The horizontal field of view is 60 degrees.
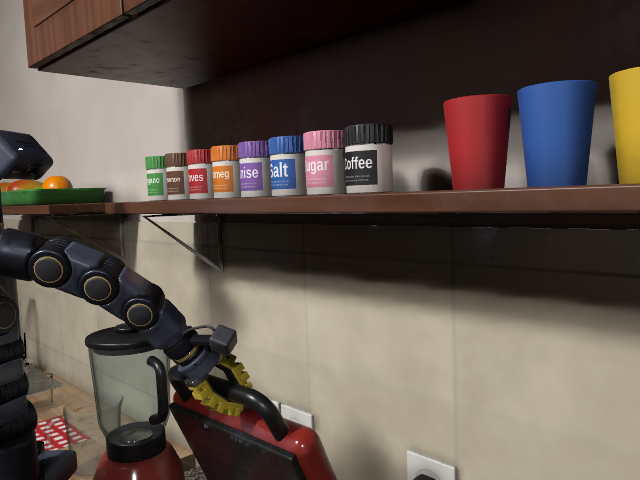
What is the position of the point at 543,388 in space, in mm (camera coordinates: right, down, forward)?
(276, 183, 686)

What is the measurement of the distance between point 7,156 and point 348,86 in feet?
1.730

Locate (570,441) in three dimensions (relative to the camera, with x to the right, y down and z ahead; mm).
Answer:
(301, 242, 668)

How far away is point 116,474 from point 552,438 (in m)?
0.706

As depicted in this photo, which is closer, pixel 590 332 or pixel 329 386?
pixel 590 332

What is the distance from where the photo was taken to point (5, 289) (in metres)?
0.891

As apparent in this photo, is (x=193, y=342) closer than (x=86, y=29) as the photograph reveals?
Yes

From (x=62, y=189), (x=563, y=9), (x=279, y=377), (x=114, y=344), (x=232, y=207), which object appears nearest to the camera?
(x=563, y=9)

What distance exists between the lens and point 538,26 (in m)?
0.657

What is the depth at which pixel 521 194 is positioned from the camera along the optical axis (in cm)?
48.1

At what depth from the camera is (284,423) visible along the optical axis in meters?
0.686

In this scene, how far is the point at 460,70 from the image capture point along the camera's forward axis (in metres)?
0.735

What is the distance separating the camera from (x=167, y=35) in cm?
81.1

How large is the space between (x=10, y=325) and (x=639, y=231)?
83.1cm

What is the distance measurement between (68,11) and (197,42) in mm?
198

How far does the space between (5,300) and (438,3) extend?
727mm

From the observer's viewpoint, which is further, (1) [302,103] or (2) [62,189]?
(2) [62,189]

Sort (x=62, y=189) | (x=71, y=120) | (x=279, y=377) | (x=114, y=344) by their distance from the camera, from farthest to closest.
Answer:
(x=71, y=120) → (x=62, y=189) → (x=279, y=377) → (x=114, y=344)

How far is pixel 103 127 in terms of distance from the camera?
4.950 feet

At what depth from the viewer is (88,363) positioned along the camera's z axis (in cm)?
171.2

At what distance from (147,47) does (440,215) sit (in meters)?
0.522

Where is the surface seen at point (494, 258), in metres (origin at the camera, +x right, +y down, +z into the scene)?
(0.225, 0.024, 0.718)

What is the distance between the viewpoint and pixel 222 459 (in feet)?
2.668
